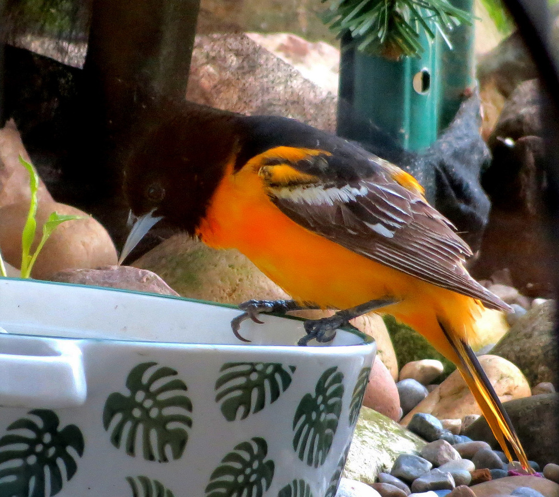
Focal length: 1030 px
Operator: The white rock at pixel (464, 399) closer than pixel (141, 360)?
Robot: nope
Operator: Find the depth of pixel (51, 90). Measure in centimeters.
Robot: Close to 37.1 cm.
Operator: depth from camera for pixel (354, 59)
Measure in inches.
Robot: Roughly 13.9 in.
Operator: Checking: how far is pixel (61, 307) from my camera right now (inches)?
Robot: Maybe 9.7 in.
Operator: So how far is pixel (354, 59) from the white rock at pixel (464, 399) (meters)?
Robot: Straight line: 0.125 m.
